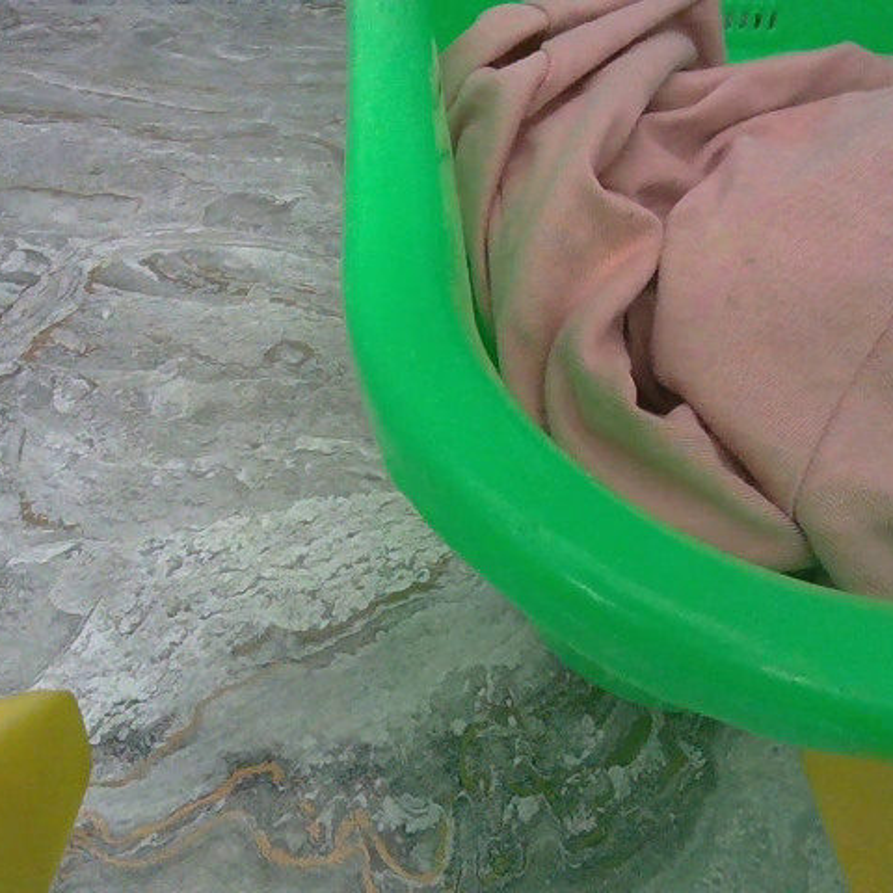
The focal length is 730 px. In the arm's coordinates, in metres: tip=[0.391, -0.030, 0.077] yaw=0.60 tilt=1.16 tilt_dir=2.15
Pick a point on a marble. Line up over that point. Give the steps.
Marble: at (119, 493)
Going straight down, the gripper lands at: (433, 838)
Error right in the picture ≈ -0.079 m
Error up in the picture ≈ 0.079 m
Picture right, in the arm's axes = (cos(yaw), sin(yaw)) = (cos(0.60), sin(0.60)) = (0.825, 0.565)
Picture up, in the arm's axes = (-sin(yaw), cos(yaw)) = (-0.565, 0.825)
Move = error right · picture right + error up · picture up = -0.079 · (0.825, 0.565) + 0.079 · (-0.565, 0.825) = (-0.110, 0.021) m
Target = tip + move = (0.391, -0.030) + (-0.110, 0.021) = (0.281, -0.009) m
Distance to move = √((-0.110)² + 0.021²) = 0.112 m
Lined up before moving (within 0.02 m)? 0.112 ≥ 0.02, so no
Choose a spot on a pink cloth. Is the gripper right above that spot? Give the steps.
Pink cloth: at (752, 274)
Going straight down, the gripper lands at: (433, 838)
Error right in the picture ≈ 0.064 m
Error up in the picture ≈ 0.088 m
Picture right, in the arm's axes = (cos(yaw), sin(yaw)) = (cos(0.60), sin(0.60)) = (0.825, 0.565)
Picture up, in the arm's axes = (-sin(yaw), cos(yaw)) = (-0.565, 0.825)
Move = error right · picture right + error up · picture up = 0.064 · (0.825, 0.565) + 0.088 · (-0.565, 0.825) = (0.003, 0.109) m
Target = tip + move = (0.391, -0.030) + (0.003, 0.109) = (0.394, 0.079) m
Distance to move = √(0.003² + 0.109²) = 0.109 m
Lined up (within 0.02 m)? 0.109 ≥ 0.02, so no
